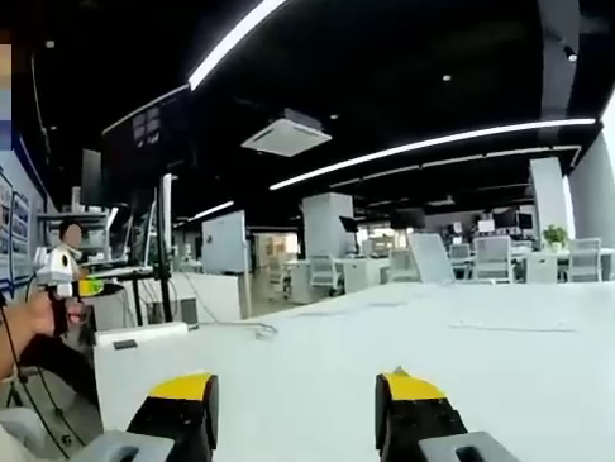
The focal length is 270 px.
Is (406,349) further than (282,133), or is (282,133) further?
(282,133)

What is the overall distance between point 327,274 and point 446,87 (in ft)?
10.402

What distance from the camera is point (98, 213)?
3.437m

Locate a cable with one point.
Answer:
(271, 330)

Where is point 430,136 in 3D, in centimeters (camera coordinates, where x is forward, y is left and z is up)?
(368.2, -192.6, 151.9)

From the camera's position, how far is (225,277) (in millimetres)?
2096

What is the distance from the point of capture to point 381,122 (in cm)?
355.5

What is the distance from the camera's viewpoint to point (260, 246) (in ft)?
16.393

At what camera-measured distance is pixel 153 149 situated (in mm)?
924

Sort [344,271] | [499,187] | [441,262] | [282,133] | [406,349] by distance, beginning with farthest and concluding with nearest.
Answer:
1. [499,187]
2. [344,271]
3. [282,133]
4. [441,262]
5. [406,349]

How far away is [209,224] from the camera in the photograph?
3.010 metres

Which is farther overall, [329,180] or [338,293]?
[329,180]

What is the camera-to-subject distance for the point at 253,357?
388 millimetres

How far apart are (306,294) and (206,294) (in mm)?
2597

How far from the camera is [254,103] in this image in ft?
9.738

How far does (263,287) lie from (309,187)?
209.7 centimetres

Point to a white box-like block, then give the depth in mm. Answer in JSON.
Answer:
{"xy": [139, 334], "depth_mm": 458}

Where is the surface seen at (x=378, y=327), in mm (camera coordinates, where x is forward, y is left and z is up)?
(527, -154, -202)

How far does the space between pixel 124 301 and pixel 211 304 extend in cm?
71.7
